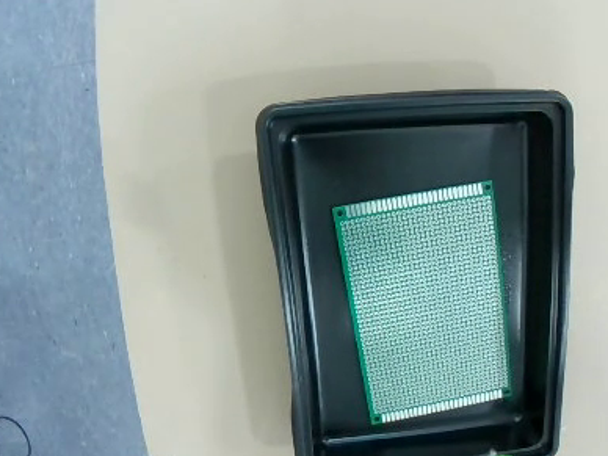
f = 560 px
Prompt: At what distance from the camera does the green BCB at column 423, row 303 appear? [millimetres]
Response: Maybe 283 mm.

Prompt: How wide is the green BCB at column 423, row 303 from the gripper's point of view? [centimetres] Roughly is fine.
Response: Around 8 cm, I'd say.

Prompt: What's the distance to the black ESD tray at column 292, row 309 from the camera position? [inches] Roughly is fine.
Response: Somewhere near 10 in.

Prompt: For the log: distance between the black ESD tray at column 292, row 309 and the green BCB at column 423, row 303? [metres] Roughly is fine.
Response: Around 0.07 m.

